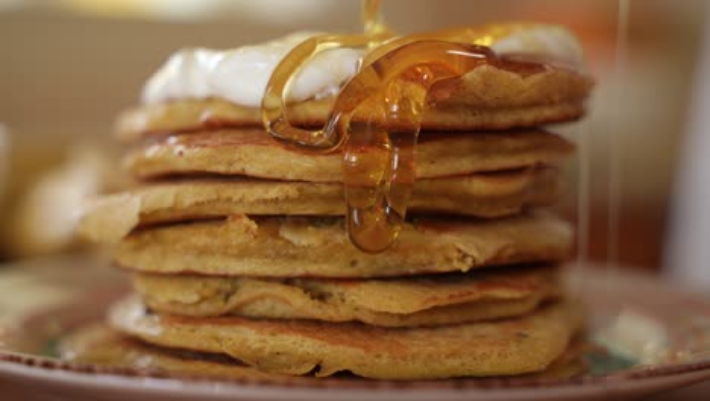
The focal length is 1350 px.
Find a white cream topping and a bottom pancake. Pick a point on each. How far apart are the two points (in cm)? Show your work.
White cream topping: pixel (316, 72), depth ~ 28.2 cm
Bottom pancake: pixel (228, 369), depth ~ 28.6 cm
Difference across the image ~ 6.5 cm
Depth difference = 28.6 - 28.2 = 0.4 cm
Straight-line distance = sqrt(difference across the image**2 + depth difference**2) = sqrt(6.5**2 + 0.4**2) = 6.5 cm
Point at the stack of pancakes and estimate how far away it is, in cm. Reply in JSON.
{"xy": [299, 262], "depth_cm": 28.6}
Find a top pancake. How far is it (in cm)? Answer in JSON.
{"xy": [445, 107], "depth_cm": 28.3}
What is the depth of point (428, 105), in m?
0.280
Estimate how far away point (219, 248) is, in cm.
29.0
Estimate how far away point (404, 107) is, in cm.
27.4
